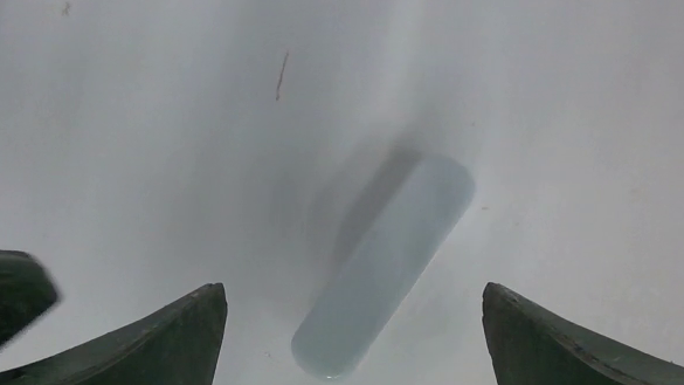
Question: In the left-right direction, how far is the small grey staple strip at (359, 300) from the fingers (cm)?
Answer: right: 0.5 cm

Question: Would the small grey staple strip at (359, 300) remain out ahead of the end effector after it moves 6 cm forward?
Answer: nope

